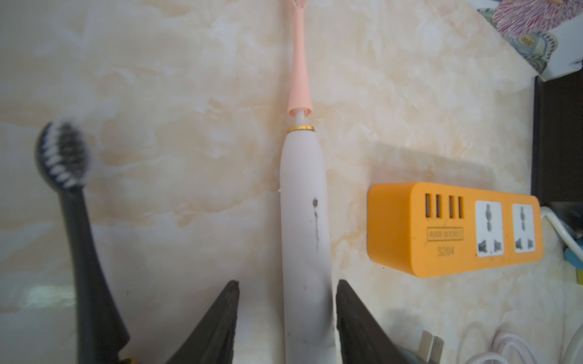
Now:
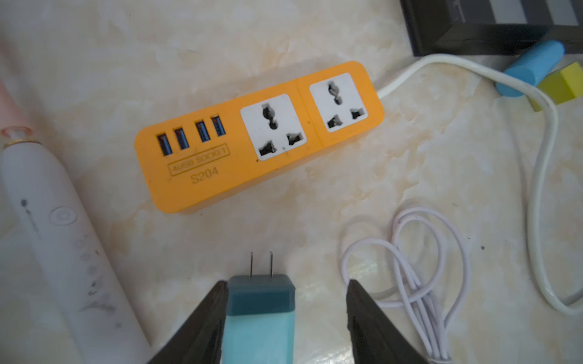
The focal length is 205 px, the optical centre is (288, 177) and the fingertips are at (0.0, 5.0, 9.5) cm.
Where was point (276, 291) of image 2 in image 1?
out of view
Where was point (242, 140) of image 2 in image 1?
[471, 230]
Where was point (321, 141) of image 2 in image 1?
[510, 257]
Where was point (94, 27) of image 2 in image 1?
[358, 40]
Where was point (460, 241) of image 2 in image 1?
out of view
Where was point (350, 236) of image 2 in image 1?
[469, 339]
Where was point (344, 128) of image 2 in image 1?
[523, 253]
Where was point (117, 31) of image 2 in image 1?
[372, 54]
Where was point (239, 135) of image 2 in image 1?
[470, 224]
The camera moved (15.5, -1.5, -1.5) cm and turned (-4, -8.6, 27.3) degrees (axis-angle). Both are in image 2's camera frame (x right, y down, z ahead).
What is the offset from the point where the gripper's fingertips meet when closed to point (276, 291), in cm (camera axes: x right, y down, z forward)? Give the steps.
Same point in image 1: out of view, so can't triangulate
Depth ~ 11.6 cm
Right of the camera ~ -0.7 cm
Down from the camera ~ 6.0 cm
Offset = (right, down, depth) - fingertips = (-0.7, 6.0, 11.6) - (0.0, 5.0, 9.5) = (-0.7, 1.0, 2.1) cm
Between the fingers? no
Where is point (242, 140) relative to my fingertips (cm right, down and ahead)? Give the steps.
Same point in image 1: (471, 230)
Lens distortion: small
Corrected for the turn = (471, 230) rotated by (4, 8.6, -27.3) degrees = (536, 111)
Shift in x = 536 - 242 = 294 px
Pixels from centre = 536 - 288 = 248 px
Depth = (focal length * move right - pixels from centre * move ahead) / shift = (205 * 15.5 - 248 * (-1.5)) / 294 = (3177.5 - (-372)) / 294 = 3549.5 / 294 = 12.1 cm
Right of the camera ~ -2.7 cm
Down from the camera ~ -2.0 cm
Offset = (right, down, depth) - fingertips = (-2.7, -2.0, 12.1) - (0.0, 5.0, 9.5) = (-2.7, -7.0, 2.6) cm
Between the fingers? no
